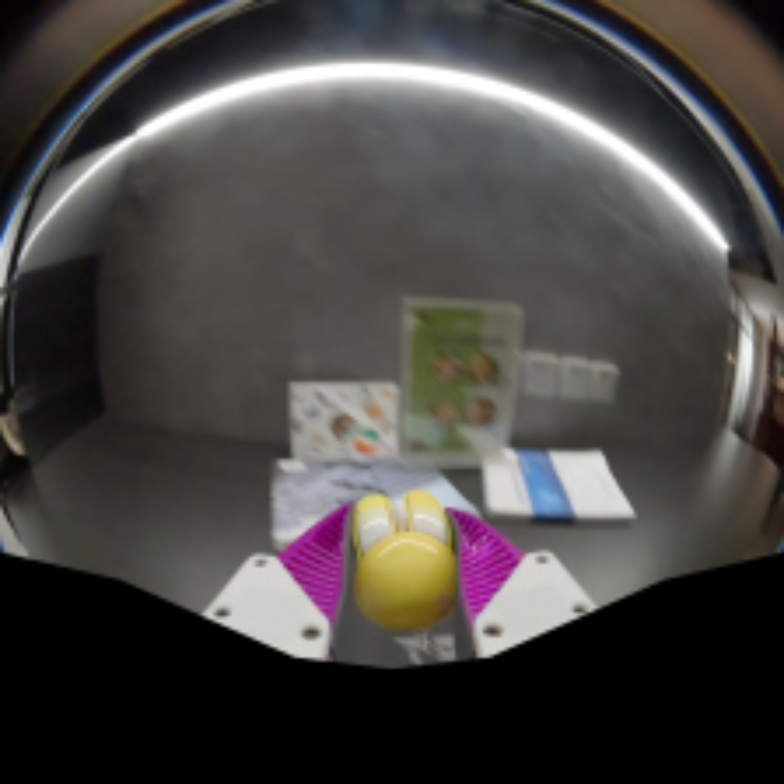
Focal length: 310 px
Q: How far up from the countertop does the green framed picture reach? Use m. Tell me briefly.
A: The green framed picture rises 0.315 m from the countertop.
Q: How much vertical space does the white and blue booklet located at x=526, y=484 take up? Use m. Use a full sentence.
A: In this pose, the height of the white and blue booklet located at x=526, y=484 is 0.030 m.
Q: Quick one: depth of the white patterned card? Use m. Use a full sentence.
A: The z-distance from the camera to the white patterned card is 0.594 m.
